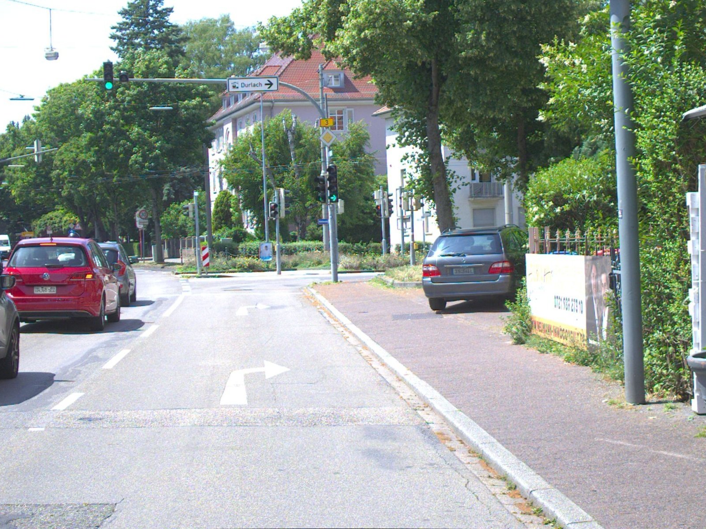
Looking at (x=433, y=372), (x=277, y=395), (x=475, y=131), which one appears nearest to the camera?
(x=277, y=395)

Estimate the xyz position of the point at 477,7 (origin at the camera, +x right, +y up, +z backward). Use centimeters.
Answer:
(302, 619, -3664)

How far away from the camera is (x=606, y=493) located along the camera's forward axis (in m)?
8.87

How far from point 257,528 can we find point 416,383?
807 centimetres

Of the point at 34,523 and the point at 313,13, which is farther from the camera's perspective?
the point at 313,13

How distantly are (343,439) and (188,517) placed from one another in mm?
3384

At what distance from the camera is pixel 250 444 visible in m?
11.3

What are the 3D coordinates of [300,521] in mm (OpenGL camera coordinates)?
(-290, -1400, -8280)

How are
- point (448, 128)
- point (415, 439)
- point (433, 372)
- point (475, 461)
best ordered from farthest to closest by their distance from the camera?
point (448, 128), point (433, 372), point (415, 439), point (475, 461)

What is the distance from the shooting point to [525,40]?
3563 cm

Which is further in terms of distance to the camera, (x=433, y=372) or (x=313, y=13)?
(x=313, y=13)

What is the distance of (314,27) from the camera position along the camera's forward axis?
3866 cm

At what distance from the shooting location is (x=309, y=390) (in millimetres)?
15463

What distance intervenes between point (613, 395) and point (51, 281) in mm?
13471

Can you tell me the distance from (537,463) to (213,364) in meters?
9.20

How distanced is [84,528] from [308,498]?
4.75 feet

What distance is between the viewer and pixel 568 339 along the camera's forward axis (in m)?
17.0

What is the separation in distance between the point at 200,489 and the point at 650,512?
2756 millimetres

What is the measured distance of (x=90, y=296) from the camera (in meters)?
24.9

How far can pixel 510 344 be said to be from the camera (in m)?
20.1

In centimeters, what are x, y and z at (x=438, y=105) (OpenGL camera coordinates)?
(219, 405, -3872)

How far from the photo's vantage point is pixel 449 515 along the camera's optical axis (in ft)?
27.8

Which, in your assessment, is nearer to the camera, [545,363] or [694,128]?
[694,128]
